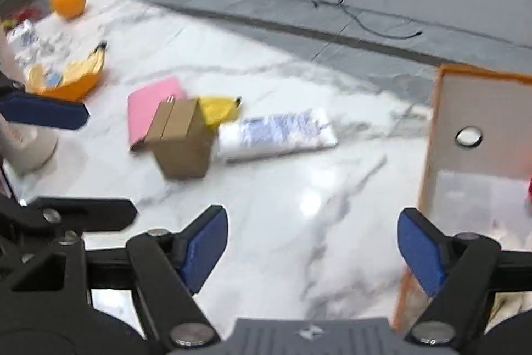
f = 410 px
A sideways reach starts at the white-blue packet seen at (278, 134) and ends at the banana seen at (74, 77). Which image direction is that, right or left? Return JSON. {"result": "left"}
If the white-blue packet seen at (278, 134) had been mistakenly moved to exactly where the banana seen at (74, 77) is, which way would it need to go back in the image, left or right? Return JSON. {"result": "right"}
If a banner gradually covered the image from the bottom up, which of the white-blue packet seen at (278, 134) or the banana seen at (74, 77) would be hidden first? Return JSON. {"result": "the white-blue packet"}
